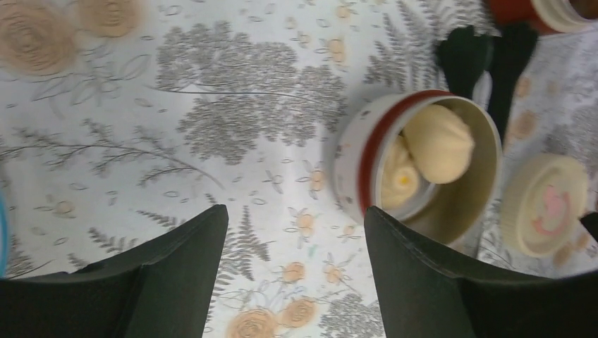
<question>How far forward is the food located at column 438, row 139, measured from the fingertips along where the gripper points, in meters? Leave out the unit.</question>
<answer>0.06</answer>
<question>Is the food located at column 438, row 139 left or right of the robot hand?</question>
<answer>right</answer>
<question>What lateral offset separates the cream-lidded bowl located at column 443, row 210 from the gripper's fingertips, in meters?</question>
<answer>0.12 to the right</answer>
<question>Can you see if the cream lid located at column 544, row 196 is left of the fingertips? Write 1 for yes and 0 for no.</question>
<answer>0</answer>
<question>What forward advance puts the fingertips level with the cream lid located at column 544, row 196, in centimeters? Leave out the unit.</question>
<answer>10</answer>
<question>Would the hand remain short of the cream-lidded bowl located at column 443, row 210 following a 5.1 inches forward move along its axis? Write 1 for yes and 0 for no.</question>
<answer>0</answer>
